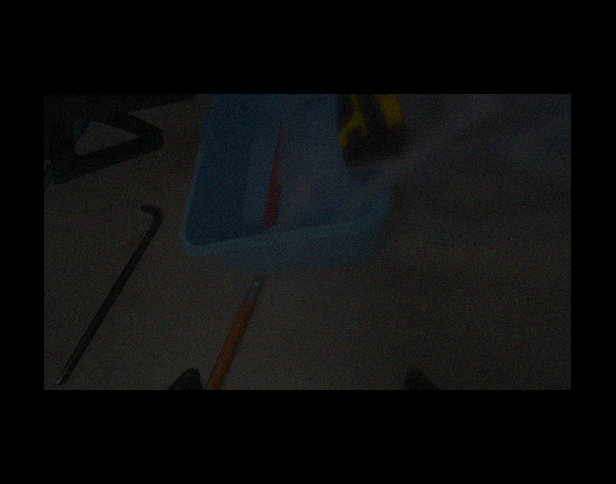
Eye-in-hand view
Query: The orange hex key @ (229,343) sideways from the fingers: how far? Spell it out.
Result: six centimetres to the left
